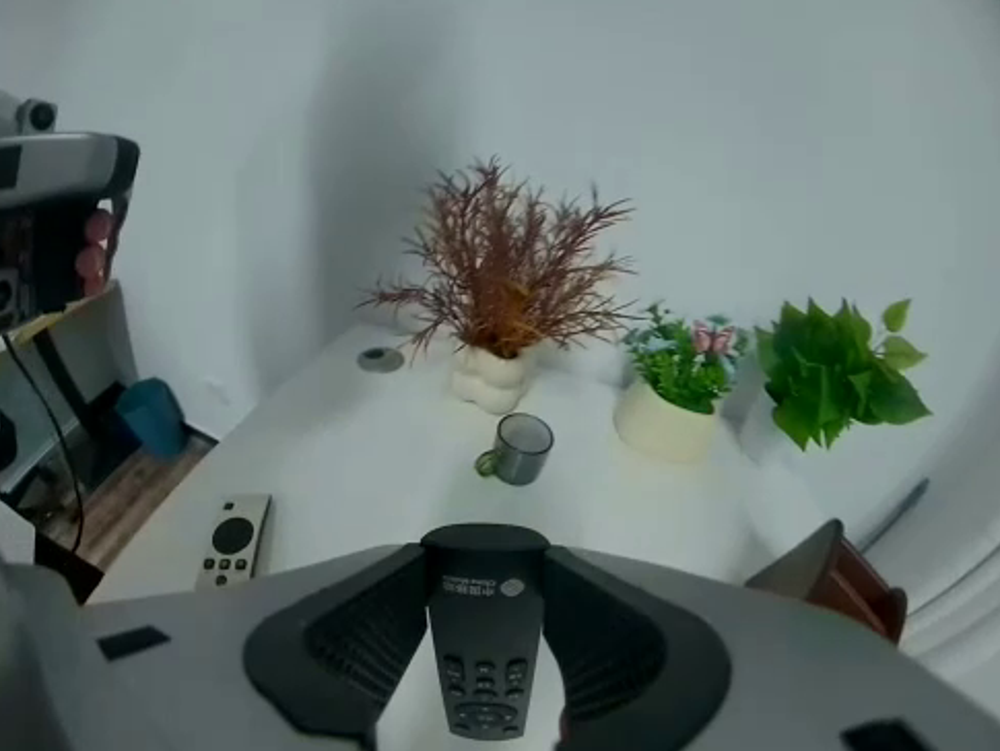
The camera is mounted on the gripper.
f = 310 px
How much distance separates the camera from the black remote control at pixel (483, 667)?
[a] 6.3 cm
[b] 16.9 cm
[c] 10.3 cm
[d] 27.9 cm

[c]

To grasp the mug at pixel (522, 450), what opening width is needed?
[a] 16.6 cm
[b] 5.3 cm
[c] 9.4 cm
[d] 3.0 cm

[b]

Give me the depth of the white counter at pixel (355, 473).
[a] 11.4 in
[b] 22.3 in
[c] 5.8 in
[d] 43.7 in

[a]

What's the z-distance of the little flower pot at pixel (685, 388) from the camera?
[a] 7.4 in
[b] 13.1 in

[b]

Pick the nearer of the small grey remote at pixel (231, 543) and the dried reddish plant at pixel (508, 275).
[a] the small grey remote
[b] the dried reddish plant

[a]

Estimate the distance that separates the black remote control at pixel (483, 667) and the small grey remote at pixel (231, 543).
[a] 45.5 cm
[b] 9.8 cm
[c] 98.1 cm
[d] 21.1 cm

[d]

